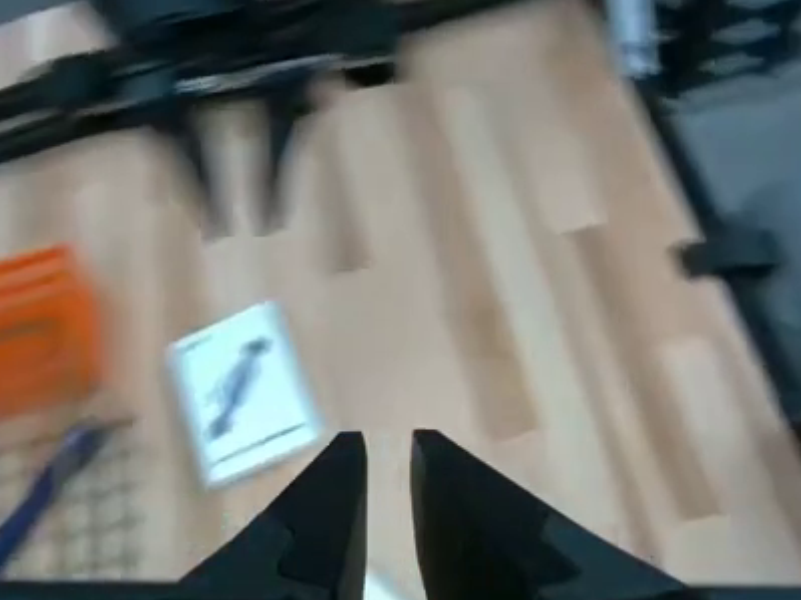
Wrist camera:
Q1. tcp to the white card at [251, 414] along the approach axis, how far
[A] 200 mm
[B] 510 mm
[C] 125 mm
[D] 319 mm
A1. [D]

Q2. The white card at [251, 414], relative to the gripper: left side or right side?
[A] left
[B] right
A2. [A]

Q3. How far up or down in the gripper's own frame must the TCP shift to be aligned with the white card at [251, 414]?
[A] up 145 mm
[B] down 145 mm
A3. [B]

